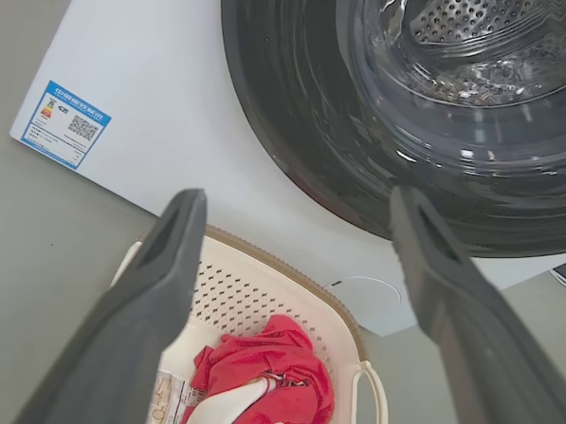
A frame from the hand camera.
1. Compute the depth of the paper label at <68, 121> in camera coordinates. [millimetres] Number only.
565
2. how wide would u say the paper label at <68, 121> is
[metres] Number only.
0.078
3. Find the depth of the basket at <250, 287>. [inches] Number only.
22.3
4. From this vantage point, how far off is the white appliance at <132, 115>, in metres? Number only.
0.545
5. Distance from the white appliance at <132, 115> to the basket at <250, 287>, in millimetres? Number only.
248
